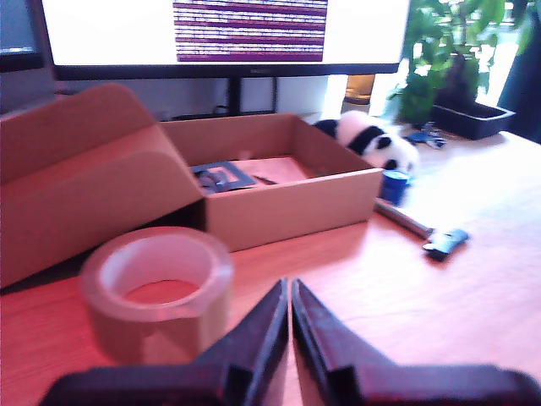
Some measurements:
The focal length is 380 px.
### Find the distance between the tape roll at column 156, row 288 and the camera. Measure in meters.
0.331 m.

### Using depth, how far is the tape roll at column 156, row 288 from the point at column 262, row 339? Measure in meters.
0.265 m.

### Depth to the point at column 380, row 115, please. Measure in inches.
32.7 in.

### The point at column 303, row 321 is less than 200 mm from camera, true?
Yes.

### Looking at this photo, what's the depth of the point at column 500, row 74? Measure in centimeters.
77.1 cm.

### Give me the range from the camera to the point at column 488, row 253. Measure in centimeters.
42.2 cm.

